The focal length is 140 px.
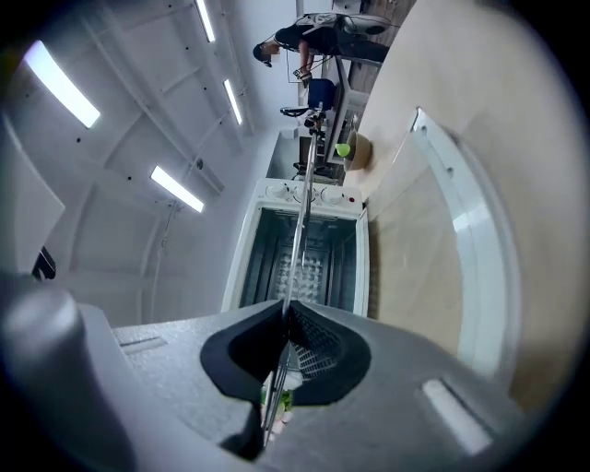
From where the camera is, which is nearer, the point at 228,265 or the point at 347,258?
the point at 347,258

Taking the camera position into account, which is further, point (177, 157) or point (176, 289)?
point (176, 289)

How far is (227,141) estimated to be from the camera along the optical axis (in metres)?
3.569

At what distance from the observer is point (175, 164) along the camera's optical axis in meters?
2.253

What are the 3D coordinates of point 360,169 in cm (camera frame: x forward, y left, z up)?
(36.8, -20.3, 19.3)

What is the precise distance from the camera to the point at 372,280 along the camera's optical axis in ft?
0.793

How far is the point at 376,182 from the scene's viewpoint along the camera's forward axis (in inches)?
10.82

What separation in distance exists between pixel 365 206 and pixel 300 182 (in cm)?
17.4

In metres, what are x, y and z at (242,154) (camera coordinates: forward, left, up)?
(4.142, 1.659, 2.655)

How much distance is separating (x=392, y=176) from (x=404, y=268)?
0.537 feet

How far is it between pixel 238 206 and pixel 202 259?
1.678 metres

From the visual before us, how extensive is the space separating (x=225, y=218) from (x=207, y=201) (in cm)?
68.4

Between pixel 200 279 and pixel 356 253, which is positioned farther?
pixel 200 279

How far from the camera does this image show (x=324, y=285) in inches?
18.40

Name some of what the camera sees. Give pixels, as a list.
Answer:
- thin wire [298, 230]

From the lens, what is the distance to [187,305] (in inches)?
108.83

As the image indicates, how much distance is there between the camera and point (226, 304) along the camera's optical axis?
0.228 metres

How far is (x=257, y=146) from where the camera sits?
168.89 inches
